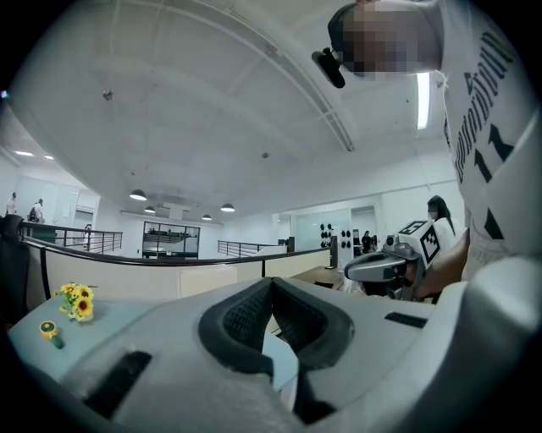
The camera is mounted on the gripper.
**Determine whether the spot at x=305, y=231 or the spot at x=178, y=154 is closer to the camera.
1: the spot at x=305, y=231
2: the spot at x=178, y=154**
2: the spot at x=178, y=154

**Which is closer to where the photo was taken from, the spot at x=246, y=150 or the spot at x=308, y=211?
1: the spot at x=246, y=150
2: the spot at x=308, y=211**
1: the spot at x=246, y=150

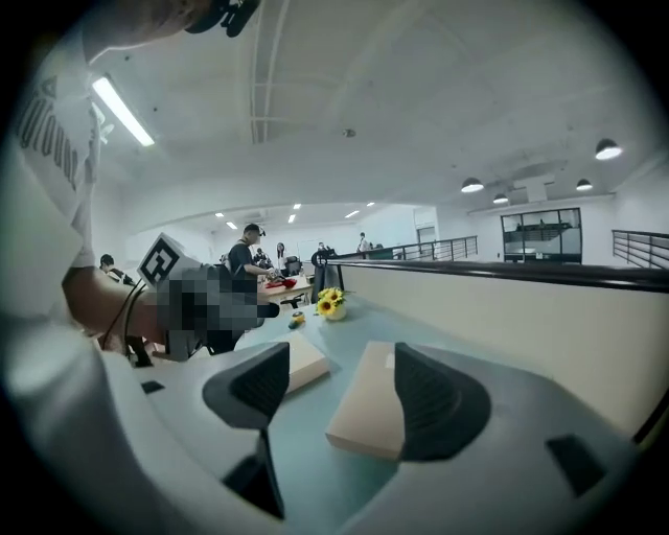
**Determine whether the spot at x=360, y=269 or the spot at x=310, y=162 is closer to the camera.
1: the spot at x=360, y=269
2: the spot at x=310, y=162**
1: the spot at x=360, y=269

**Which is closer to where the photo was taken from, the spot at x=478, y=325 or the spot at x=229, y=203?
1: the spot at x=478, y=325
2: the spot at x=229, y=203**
1: the spot at x=478, y=325

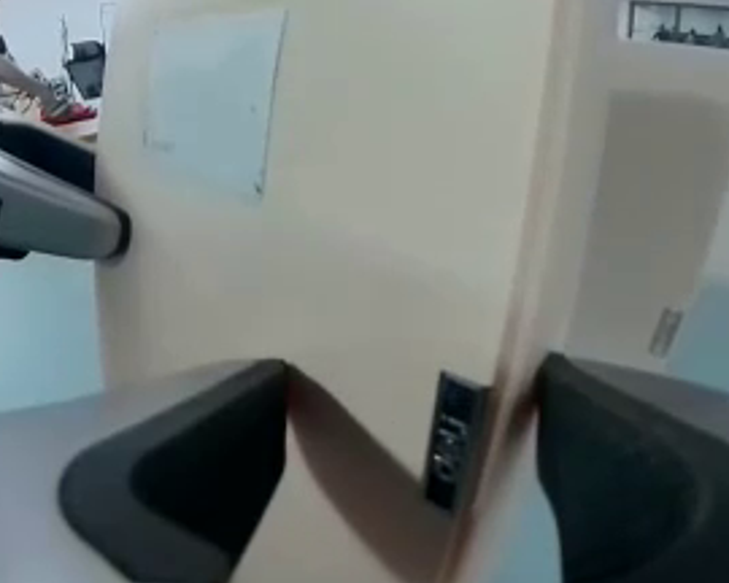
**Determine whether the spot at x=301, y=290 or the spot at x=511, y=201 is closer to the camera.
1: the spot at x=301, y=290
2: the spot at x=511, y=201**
2: the spot at x=511, y=201

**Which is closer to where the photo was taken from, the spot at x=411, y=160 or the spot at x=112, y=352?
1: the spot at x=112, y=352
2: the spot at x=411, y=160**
2: the spot at x=411, y=160

